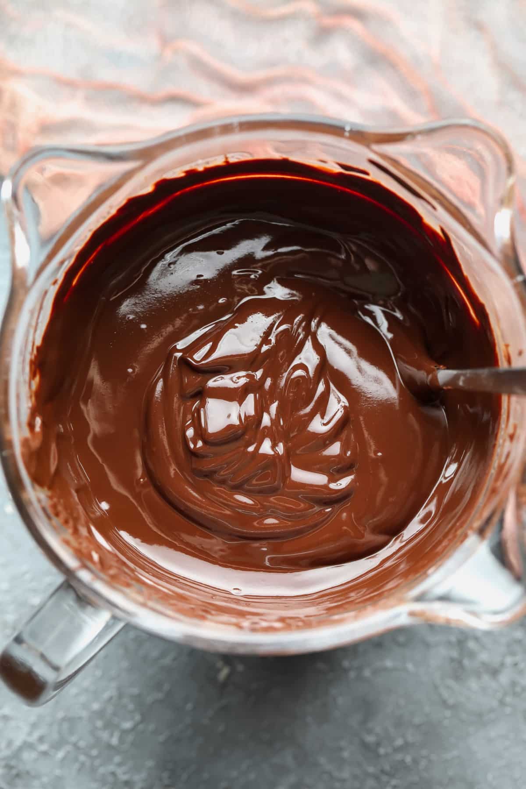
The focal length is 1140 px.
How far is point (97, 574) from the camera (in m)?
0.28
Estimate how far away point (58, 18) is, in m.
0.36
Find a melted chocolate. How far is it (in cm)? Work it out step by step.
Location: (261, 374)
Edge pixels: (34, 406), (491, 340)
Size in the image = √((491 − 34)² + (406 − 340)²) = 462 px
Actual size ≈ 12.0 cm
Distance = focal length × actual size / size in the image = 1140 × 12.0 / 462 = 29.6 cm
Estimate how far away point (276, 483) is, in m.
0.29
